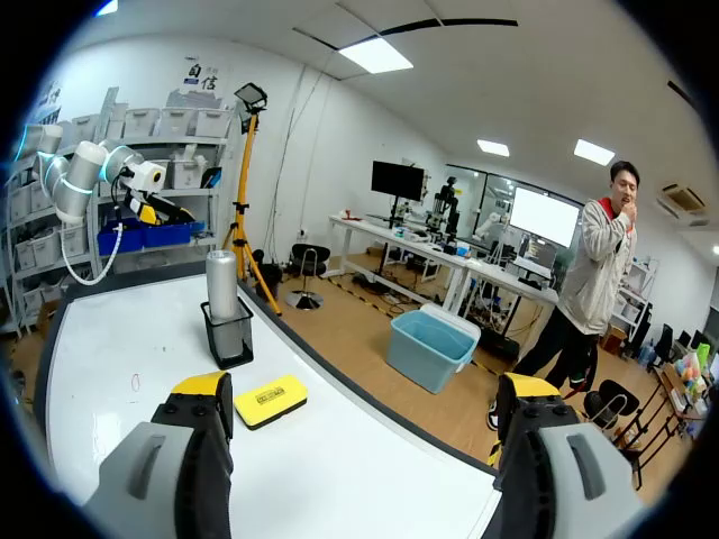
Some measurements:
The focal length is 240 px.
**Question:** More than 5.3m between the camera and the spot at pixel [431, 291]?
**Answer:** no

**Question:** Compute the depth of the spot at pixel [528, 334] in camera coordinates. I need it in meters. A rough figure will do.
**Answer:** 2.43m

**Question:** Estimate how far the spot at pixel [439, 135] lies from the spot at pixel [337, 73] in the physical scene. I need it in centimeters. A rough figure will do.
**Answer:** 268cm

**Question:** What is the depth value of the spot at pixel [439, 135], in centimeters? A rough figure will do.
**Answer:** 411cm

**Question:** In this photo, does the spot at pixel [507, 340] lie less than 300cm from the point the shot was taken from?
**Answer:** yes

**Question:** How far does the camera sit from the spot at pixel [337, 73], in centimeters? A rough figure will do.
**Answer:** 224cm

